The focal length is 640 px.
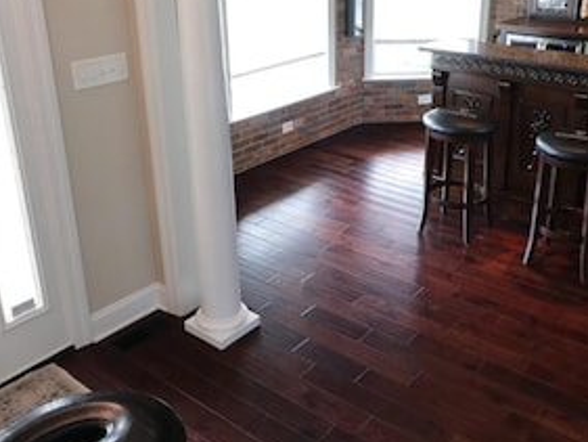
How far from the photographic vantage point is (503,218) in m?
4.42

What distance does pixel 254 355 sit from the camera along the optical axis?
3247 millimetres

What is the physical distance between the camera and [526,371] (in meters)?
3.03

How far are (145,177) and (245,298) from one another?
2.94 feet

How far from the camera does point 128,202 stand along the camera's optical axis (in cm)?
333

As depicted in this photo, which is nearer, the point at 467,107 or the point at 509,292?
the point at 509,292

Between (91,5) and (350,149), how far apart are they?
3.43 metres

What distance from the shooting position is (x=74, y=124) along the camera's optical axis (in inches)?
118

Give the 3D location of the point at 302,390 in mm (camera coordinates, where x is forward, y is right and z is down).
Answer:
(3001, 46, 758)

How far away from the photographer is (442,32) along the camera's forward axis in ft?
21.3

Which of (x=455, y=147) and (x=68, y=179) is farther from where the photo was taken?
(x=455, y=147)

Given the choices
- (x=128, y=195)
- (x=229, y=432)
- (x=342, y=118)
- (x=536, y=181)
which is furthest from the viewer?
(x=342, y=118)

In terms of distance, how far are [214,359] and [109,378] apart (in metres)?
0.49

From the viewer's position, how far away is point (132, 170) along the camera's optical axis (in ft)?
10.8

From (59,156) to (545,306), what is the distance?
2.59 metres

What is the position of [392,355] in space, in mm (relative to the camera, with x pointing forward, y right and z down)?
(3187, 487, 645)

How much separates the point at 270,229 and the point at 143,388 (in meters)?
1.67

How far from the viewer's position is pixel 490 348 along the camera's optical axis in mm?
3192

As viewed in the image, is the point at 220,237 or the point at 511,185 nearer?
the point at 220,237

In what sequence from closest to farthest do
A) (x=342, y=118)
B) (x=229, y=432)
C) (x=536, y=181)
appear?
(x=229, y=432) < (x=536, y=181) < (x=342, y=118)

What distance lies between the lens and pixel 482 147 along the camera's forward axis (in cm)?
444

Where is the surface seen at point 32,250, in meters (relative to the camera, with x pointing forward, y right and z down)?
(3.04, -1.19, 0.12)

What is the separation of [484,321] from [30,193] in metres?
2.31
